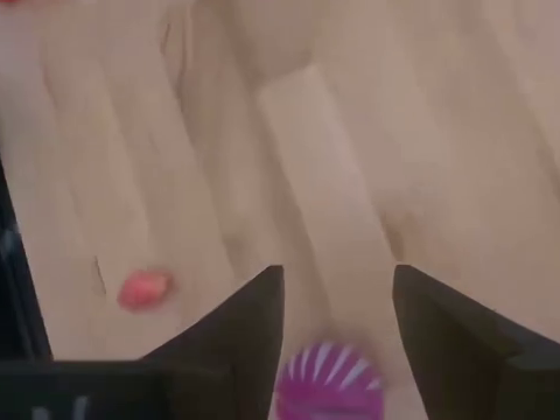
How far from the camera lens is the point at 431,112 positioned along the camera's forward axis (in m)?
0.203

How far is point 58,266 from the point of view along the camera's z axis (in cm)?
27.7

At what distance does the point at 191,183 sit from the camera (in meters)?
0.247

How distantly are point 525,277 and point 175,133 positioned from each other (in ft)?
0.732

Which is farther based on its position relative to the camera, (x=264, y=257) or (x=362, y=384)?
(x=264, y=257)

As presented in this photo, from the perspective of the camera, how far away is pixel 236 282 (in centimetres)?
23.4

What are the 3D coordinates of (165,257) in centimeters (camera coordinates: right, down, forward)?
(-7.4, 3.1, 25.0)

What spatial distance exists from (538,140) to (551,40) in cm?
5.3

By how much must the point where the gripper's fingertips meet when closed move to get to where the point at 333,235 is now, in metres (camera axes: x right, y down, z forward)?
(0.012, -0.005, 0.109)

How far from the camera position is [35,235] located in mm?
286

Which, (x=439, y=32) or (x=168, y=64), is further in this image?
(x=168, y=64)

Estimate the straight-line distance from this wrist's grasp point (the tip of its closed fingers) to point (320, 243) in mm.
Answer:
111

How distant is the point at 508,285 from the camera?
0.617 ft

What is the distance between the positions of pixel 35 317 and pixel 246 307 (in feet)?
0.891

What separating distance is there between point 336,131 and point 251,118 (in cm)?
5.4

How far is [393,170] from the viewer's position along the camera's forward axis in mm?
208

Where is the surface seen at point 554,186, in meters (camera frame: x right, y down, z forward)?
(0.142, -0.012, 0.185)

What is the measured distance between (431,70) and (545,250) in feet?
0.373

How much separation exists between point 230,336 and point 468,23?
8.42 inches

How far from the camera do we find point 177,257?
0.812 feet

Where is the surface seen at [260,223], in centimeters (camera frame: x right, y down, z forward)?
(-1.1, 0.8, 23.1)

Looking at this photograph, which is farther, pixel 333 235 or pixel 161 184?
pixel 161 184

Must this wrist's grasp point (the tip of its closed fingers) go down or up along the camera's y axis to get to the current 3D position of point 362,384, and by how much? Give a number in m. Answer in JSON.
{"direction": "down", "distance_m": 0.065}

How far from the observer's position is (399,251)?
0.205 meters

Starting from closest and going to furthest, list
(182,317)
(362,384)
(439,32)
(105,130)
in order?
(362,384), (439,32), (182,317), (105,130)

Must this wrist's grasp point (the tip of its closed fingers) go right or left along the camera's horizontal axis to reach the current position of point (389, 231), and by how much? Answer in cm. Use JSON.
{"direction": "right", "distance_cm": 4.2}

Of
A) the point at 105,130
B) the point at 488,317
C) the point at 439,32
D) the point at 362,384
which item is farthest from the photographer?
the point at 105,130
